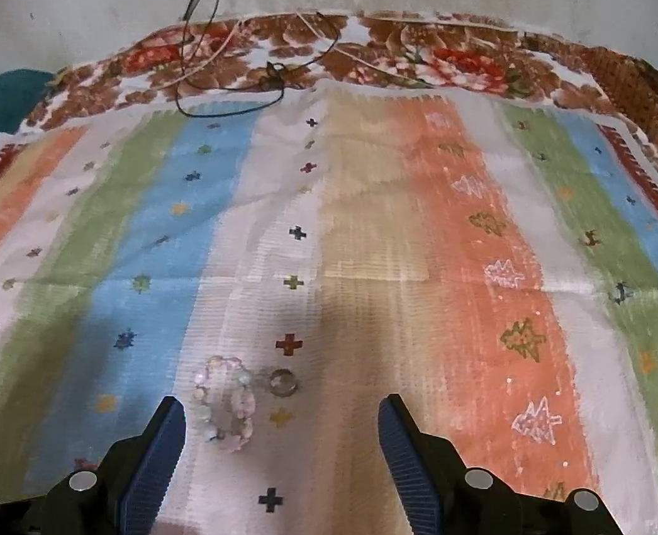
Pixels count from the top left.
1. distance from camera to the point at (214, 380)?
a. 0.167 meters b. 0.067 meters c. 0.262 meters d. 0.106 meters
c.
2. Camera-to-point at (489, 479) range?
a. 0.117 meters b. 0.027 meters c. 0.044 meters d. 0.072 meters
d.
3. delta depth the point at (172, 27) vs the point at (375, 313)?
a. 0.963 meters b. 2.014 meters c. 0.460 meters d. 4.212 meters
c.
